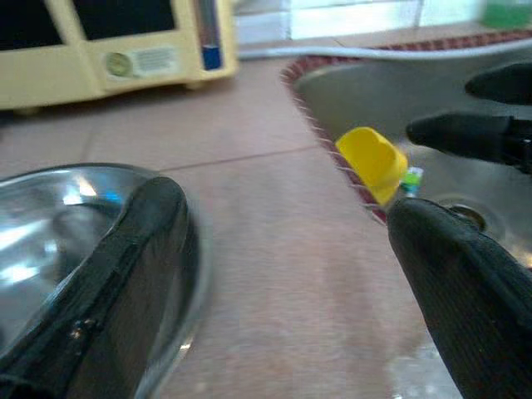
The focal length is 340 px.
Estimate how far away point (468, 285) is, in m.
0.066
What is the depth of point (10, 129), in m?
0.288
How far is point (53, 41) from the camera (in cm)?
25.0
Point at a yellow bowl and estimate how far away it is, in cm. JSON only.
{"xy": [379, 164], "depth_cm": 37.6}
